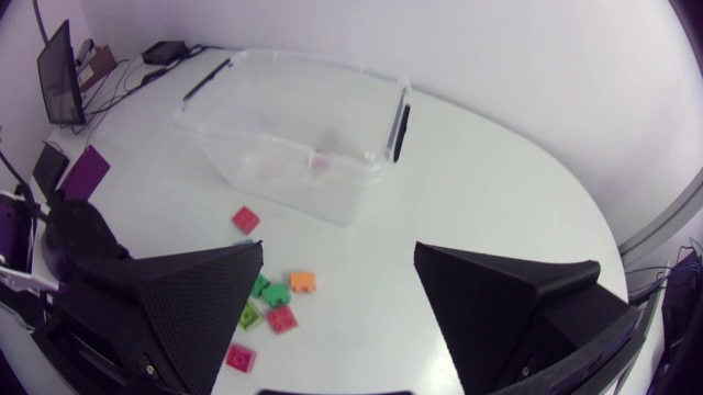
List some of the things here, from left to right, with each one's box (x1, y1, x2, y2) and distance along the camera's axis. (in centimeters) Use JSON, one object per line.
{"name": "clear plastic storage box", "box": [176, 50, 410, 226], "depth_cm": 44.5}
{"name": "red toy brick", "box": [226, 343, 256, 373], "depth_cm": 24.6}
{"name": "red toy brick", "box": [232, 206, 260, 235], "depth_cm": 36.0}
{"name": "lime green toy brick", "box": [238, 302, 263, 331], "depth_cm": 28.4}
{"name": "green toy brick", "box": [250, 274, 270, 297], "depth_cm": 30.6}
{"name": "green toy brick", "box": [261, 284, 290, 308], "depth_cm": 28.9}
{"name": "red toy brick", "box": [267, 305, 298, 335], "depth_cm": 28.2}
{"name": "orange toy brick", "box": [290, 272, 315, 293], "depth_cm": 30.0}

